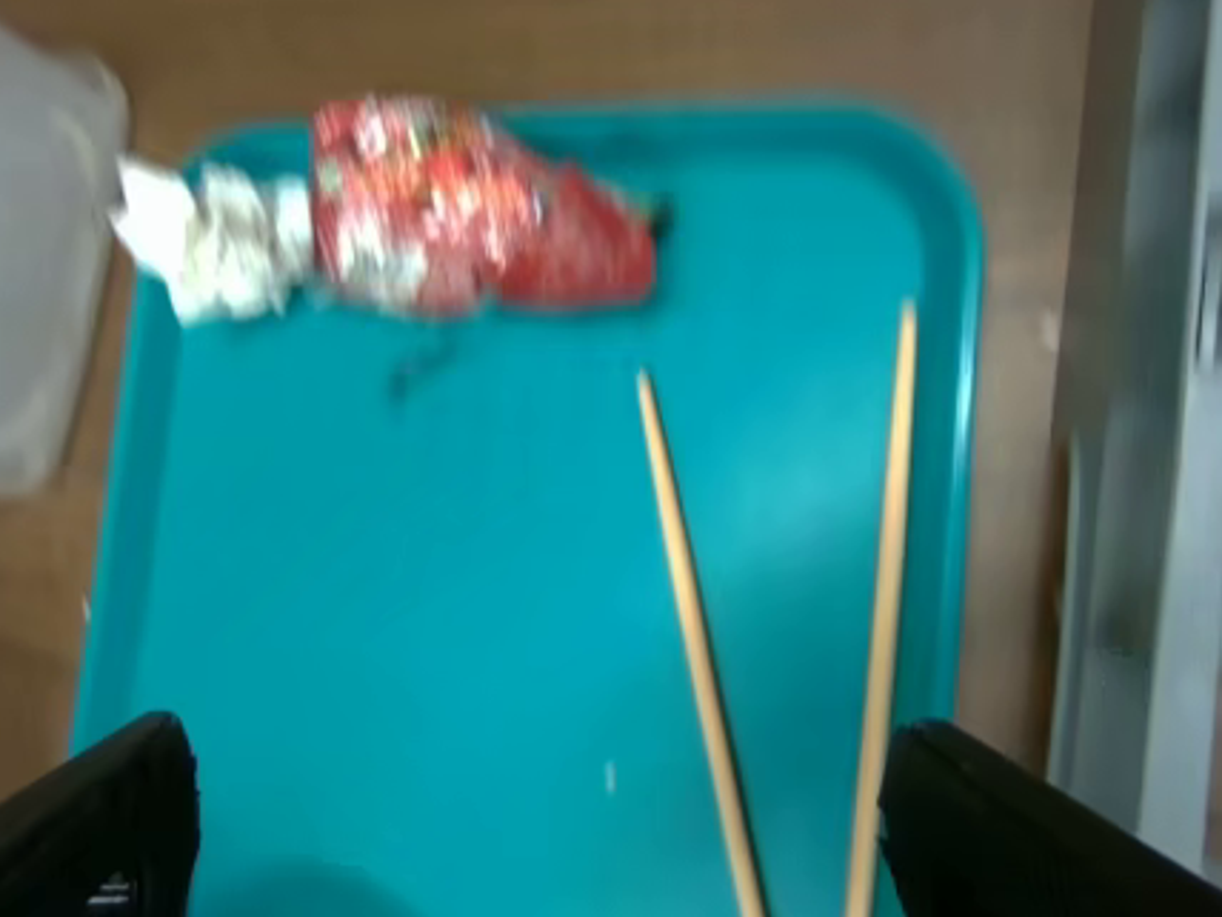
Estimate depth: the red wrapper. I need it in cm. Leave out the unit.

30.2

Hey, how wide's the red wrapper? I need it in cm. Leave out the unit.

6.0

